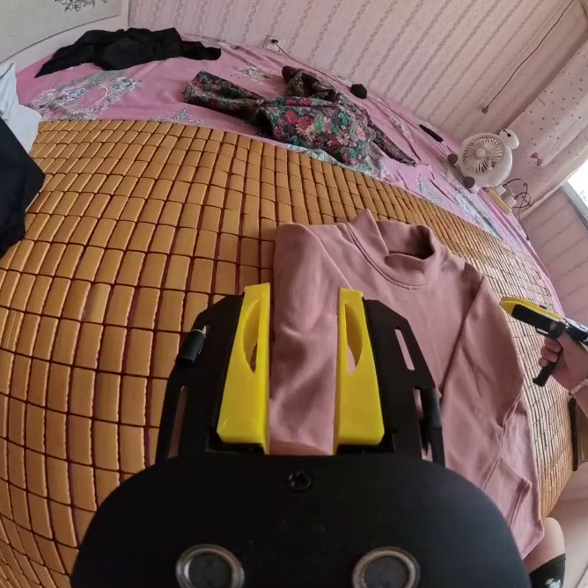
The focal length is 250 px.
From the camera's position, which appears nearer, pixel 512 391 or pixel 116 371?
pixel 116 371

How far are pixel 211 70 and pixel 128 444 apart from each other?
0.97 meters

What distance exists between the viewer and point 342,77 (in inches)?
45.12

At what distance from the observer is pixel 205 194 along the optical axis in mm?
320

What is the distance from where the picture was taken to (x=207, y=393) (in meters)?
0.07

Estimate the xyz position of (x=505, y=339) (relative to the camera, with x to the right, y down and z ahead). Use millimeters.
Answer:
(412, 93, 371)

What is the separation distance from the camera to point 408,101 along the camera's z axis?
4.270 feet

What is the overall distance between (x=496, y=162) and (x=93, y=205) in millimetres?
1317

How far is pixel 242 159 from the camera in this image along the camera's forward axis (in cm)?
38.7

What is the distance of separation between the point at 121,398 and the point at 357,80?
73.28 inches

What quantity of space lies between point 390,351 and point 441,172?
1037mm

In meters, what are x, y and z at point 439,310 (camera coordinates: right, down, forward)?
(0.252, 0.030, 0.383)

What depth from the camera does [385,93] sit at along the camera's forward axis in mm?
1265

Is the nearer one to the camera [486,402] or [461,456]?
[461,456]

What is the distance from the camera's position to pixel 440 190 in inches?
27.36

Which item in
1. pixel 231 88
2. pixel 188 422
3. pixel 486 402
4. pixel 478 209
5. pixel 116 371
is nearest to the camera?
pixel 188 422

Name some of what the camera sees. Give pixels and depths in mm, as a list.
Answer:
- floral garment (297, 110): 430 mm
- pink shirt (411, 304): 361 mm
- bamboo mat (129, 242): 246 mm

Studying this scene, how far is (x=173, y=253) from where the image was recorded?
260 millimetres
